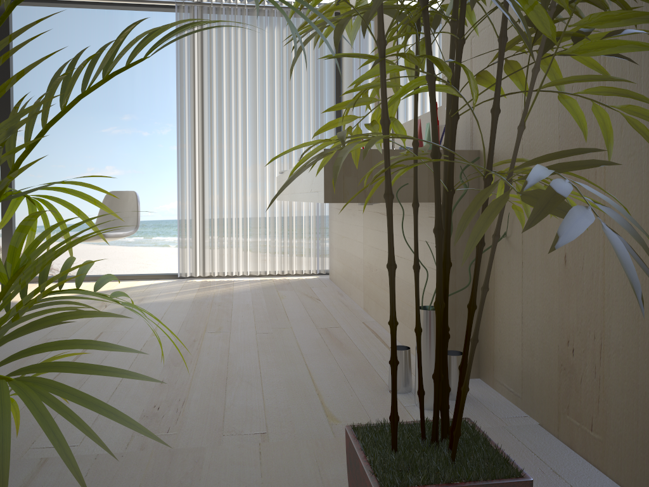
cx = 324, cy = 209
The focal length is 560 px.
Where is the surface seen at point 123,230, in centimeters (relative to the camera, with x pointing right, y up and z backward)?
(-138, -14, -385)

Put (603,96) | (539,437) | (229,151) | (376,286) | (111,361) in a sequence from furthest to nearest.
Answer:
1. (229,151)
2. (376,286)
3. (111,361)
4. (539,437)
5. (603,96)

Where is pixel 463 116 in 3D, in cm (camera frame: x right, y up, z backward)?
(50, 34, -202)

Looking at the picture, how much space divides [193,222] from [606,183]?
132 inches

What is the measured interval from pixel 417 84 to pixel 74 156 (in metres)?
14.2

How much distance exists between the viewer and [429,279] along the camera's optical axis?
6.57ft

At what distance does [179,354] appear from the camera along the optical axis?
7.26 ft

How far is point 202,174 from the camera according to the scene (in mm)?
4179

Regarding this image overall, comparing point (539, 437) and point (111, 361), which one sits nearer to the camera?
point (539, 437)

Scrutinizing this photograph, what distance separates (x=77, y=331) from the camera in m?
2.61

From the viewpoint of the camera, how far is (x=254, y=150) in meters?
4.25

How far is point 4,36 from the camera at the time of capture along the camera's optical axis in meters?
4.08

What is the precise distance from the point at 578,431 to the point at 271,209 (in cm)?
317

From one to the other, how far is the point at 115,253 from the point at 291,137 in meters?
11.0

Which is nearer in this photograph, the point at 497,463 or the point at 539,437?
the point at 497,463

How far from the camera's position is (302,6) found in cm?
94

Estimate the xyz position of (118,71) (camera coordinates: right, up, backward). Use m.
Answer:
(-0.25, 0.16, -0.67)

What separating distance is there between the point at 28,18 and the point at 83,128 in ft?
9.05

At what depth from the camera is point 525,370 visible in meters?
1.60

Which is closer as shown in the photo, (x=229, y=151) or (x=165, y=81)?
(x=229, y=151)

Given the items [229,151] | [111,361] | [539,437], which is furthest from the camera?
[229,151]

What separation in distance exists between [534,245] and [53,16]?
1449 cm

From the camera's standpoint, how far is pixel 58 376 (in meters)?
1.95
